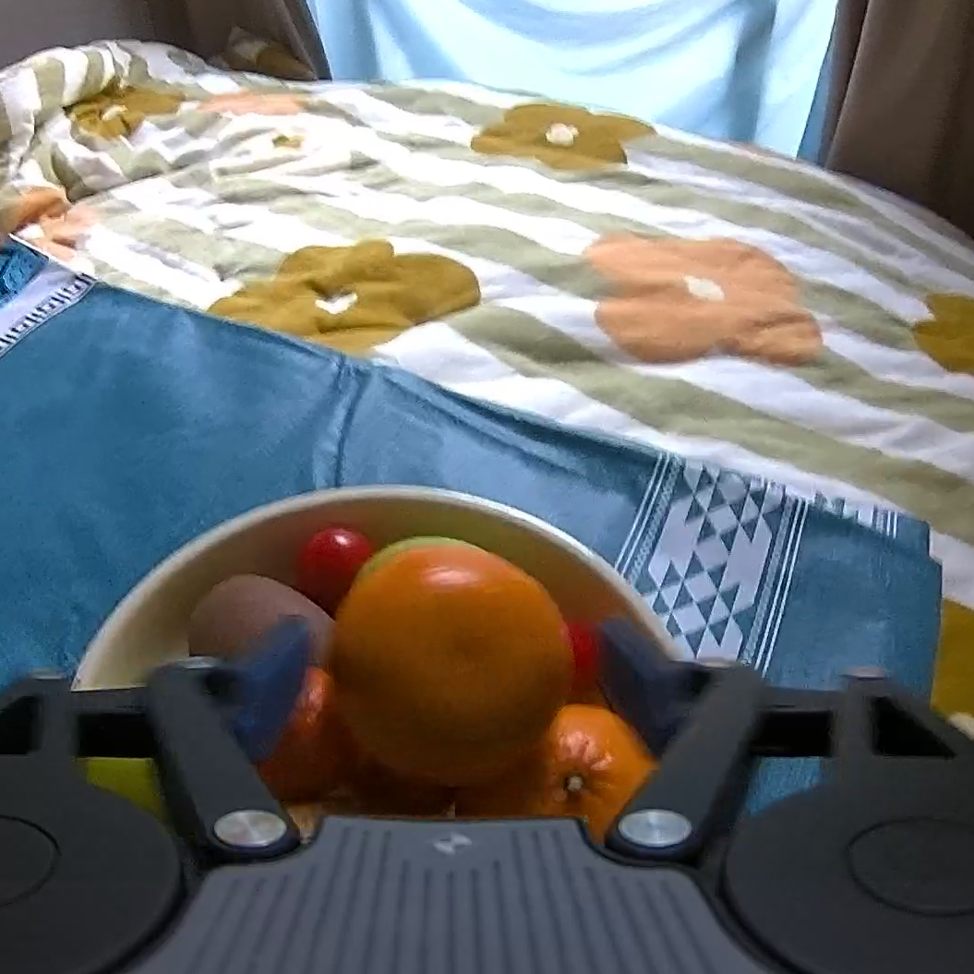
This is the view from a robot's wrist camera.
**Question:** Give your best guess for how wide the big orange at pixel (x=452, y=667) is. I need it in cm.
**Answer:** 4.9 centimeters.

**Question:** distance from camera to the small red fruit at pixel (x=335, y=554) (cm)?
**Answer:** 23.3 centimeters.

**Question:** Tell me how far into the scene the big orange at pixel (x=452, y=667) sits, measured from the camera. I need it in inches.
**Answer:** 5.0 inches.

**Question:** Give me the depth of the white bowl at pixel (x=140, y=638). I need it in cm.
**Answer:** 21.5 centimeters.

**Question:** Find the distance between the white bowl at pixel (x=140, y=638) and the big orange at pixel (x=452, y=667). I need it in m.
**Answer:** 0.140 meters.

